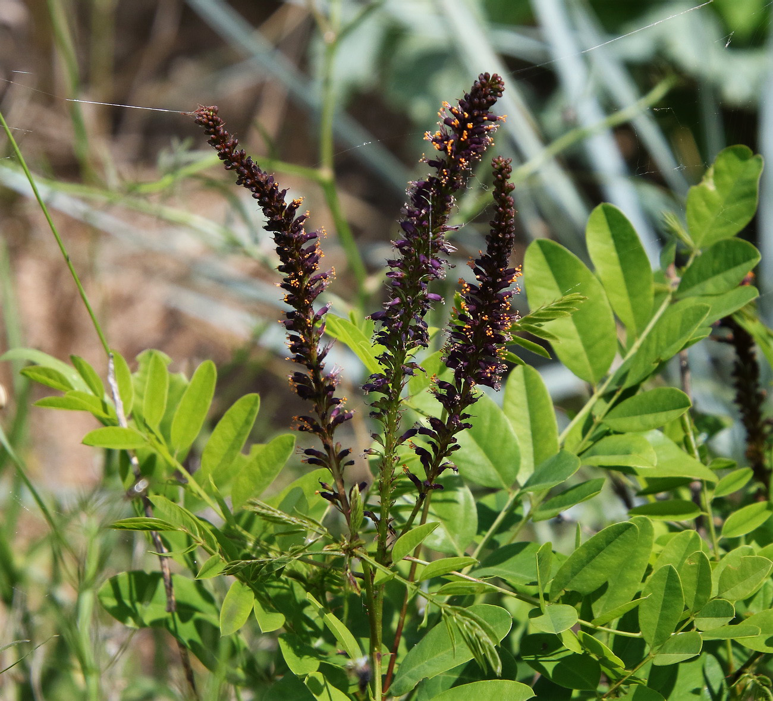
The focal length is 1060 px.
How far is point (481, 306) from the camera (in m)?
0.258
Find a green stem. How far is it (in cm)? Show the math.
Pixel: (703, 484)
Edges: (684, 414), (718, 561)
Apparent span = sqrt((718 - 684)^2 + (561 - 414)^2) = 151 px
Physical span ≈ 4.6 cm
Distance from the camera = focal length * physical span / apparent span = 1060 * 4.6 / 151 = 32.3 cm
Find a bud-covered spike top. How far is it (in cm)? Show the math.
Pixel: (430, 231)
Edges: (374, 412), (483, 74)
Apparent span = sqrt((483 - 374)^2 + (412 - 74)^2) = 355 px
Physical span ≈ 8.6 cm
Distance from the camera = focal length * physical span / apparent span = 1060 * 8.6 / 355 = 25.7 cm
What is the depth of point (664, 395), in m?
0.300
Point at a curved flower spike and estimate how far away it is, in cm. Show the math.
Pixel: (296, 295)
Edges: (216, 107), (348, 512)
Apparent span = sqrt((348 - 216)^2 + (512 - 107)^2) = 426 px
Physical span ≈ 10.4 cm
Distance from the camera = focal length * physical span / apparent span = 1060 * 10.4 / 426 = 25.9 cm
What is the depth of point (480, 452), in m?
0.313
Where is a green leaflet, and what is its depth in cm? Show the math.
Pixel: (582, 324)
Edges: (539, 239), (602, 376)
Apparent span = sqrt((602 - 539)^2 + (376 - 239)^2) = 151 px
Physical span ≈ 4.7 cm
Distance from the camera = focal length * physical span / apparent span = 1060 * 4.7 / 151 = 33.0 cm
